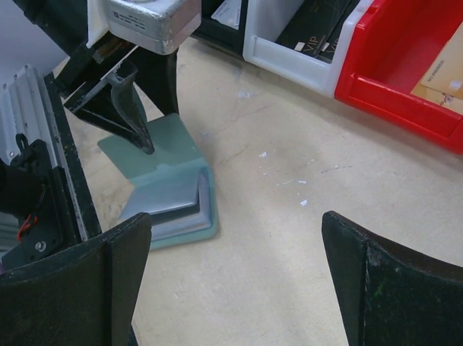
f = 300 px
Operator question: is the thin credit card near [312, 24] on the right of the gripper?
yes
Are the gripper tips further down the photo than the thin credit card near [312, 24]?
Yes.
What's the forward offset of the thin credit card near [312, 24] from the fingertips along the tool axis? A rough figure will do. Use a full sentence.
To be level with the thin credit card near [312, 24], the gripper must still advance 0.27 metres.
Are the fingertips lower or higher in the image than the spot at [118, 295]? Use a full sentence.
The fingertips are higher in the image.
